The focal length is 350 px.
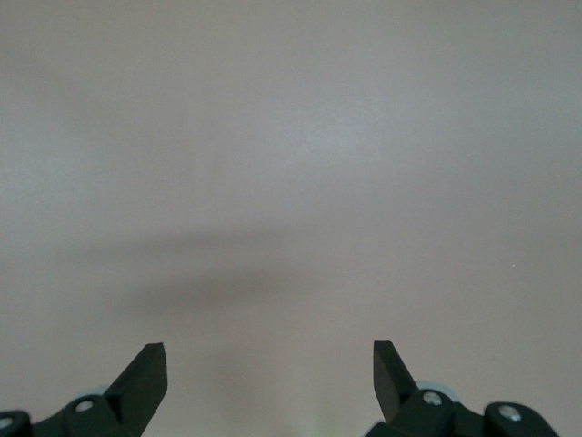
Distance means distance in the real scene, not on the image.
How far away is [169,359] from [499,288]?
632mm

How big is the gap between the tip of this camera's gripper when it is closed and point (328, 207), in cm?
48.1

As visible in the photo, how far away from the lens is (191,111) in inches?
23.94

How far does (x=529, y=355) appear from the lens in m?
0.67

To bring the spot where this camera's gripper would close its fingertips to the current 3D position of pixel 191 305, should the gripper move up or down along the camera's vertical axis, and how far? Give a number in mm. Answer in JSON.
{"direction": "down", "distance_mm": 98}

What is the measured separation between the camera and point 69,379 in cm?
66.2

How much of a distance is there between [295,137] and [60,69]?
42.1cm

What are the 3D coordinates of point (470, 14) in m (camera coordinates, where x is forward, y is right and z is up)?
(0.589, 0.299, 0.348)

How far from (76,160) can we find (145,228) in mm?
170

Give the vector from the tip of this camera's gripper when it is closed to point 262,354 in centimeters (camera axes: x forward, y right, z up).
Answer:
(49.9, -4.8, -19.4)

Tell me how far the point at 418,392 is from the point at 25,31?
77.9 cm

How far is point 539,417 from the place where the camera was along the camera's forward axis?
0.10 m

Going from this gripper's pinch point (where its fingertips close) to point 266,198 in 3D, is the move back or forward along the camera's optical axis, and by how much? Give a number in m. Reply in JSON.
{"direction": "forward", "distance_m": 0.465}

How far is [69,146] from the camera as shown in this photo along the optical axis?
61.6 centimetres

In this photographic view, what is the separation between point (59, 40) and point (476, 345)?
3.025 ft

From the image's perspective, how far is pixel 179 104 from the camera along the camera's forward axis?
1.987 feet

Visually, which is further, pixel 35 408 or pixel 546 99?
pixel 35 408

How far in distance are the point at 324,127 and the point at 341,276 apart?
268mm

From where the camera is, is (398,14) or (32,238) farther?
(32,238)

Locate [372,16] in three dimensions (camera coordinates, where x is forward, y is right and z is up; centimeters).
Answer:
(58.9, 13.3, 34.3)

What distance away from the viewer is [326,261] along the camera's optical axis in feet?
2.11

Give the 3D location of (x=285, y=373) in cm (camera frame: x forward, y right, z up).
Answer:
(66.8, -1.4, -29.3)

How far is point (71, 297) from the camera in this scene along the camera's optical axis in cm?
64.8

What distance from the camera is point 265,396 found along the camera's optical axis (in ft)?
2.21

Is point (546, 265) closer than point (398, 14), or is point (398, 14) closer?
point (398, 14)
